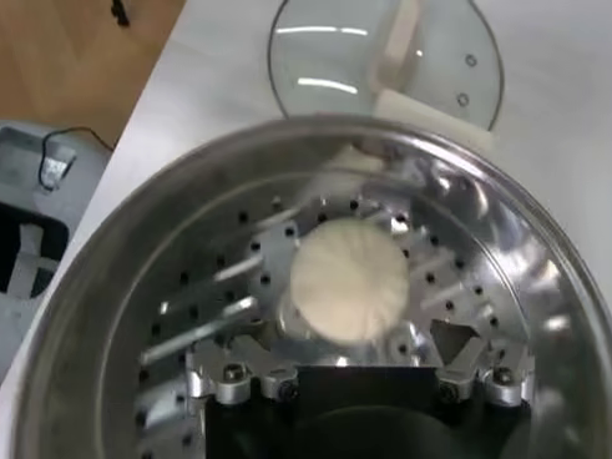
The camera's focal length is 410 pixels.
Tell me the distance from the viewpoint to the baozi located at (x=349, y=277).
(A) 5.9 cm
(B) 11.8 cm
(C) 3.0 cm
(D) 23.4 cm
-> D
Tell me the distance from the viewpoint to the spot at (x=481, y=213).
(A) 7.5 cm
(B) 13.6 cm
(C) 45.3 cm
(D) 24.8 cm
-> D
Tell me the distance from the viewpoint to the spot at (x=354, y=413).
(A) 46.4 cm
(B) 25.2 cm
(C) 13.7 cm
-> C
